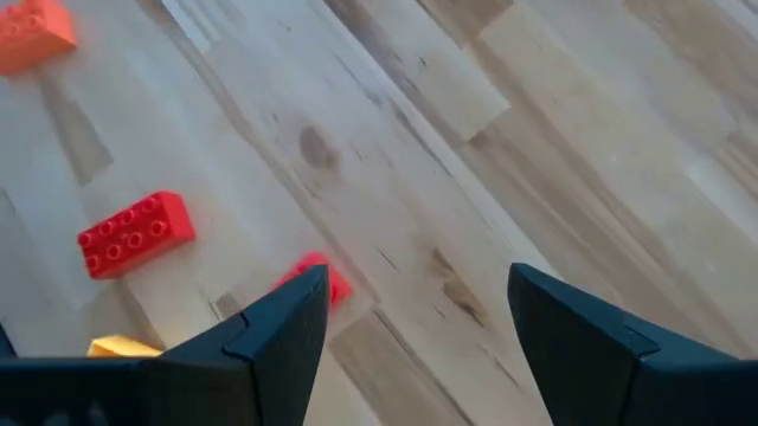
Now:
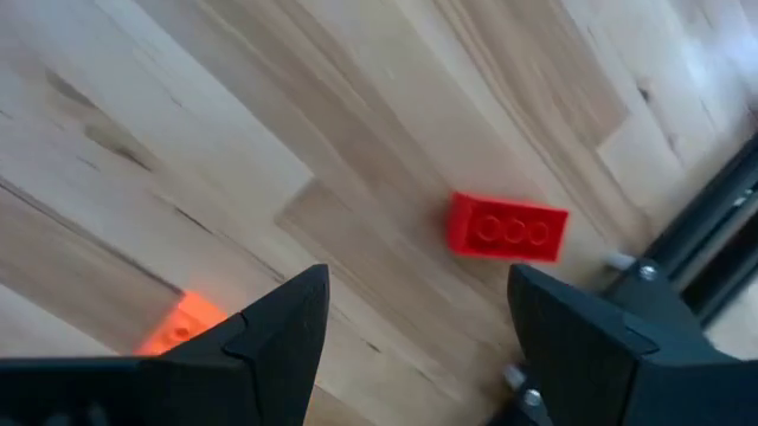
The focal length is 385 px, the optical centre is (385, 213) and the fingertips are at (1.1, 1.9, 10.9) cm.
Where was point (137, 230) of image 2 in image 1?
[462, 374]
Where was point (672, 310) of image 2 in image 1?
out of view
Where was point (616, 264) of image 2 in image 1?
out of view
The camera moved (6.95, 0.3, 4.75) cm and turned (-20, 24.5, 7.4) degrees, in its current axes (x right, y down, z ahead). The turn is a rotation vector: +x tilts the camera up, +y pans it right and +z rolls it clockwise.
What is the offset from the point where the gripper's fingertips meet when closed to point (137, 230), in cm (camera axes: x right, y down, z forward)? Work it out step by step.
Match in image 1: (462, 374)
Lens distortion: small
Corrected for the turn = (462, 374) rotated by (20, -24.5, -7.4) degrees = (304, 230)
Disparity in x = 304 − 137 = 167 px
Pixels from centre = 304 − 385 = -81 px
Depth = (focal length × move right − pixels from centre × move ahead) ÷ disparity = (385 × 6.95 − (-81) × 4.75) ÷ 167 = (2675.75 − (-384.75)) ÷ 167 = 3060.5 ÷ 167 = 18.3 cm
Right of the camera = (x − centre x) × depth ÷ focal length = (137 − 385) × 18.3 ÷ 385 = -11.8 cm
Down from the camera = (y − centre y) × depth ÷ focal length = (230 − 213) × 18.3 ÷ 385 = 0.8 cm
From the fingertips = (right, down, depth) − fingertips = (-11.8, 0.8, 18.3) − (1.1, 1.9, 10.9) = (-12.9, -1.1, 7.4) cm
Between the fingers? no
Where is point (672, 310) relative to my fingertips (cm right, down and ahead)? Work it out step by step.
Match in image 1: out of view, so can't triangulate
Depth by eye ≈ 25.4 cm
Right of the camera ≈ 19.2 cm
Down from the camera ≈ 6.5 cm
From the fingertips = (right, down, depth) − fingertips = (19.2, 6.5, 25.4) − (1.1, 1.9, 10.9) = (18.1, 4.6, 14.5) cm
Between the fingers? no
